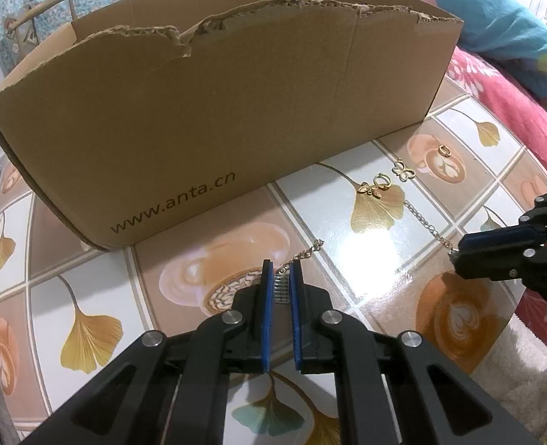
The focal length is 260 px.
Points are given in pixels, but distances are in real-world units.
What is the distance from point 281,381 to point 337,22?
0.158m

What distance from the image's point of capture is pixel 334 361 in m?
0.069

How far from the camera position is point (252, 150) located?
12.7 centimetres

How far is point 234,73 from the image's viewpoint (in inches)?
3.31

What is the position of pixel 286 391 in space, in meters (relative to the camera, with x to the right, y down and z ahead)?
(0.005, 0.076, 0.098)

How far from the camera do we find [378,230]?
5.61 inches

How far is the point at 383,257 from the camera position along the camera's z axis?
0.134 m

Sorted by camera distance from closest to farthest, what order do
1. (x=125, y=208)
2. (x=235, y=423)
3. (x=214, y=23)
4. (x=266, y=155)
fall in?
(x=214, y=23)
(x=235, y=423)
(x=125, y=208)
(x=266, y=155)

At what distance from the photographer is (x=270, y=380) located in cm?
10.1

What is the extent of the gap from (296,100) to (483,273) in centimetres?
14.1

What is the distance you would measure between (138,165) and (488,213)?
0.231 metres

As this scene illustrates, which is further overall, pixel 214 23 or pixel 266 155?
pixel 266 155

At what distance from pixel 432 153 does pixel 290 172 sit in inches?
4.96

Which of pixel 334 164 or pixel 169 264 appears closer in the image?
pixel 169 264

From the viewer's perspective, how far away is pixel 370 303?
120 mm

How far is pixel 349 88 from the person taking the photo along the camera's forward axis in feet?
0.398

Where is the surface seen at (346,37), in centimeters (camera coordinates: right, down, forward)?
(3.2, -8.3, 9.0)

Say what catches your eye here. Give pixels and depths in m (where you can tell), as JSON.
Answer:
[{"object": "short gold chain", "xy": [307, 252]}, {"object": "cardboard box", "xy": [237, 97], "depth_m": 0.095}, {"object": "small silver charm", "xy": [281, 288], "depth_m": 0.126}, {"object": "table", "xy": [179, 281], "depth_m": 0.125}]
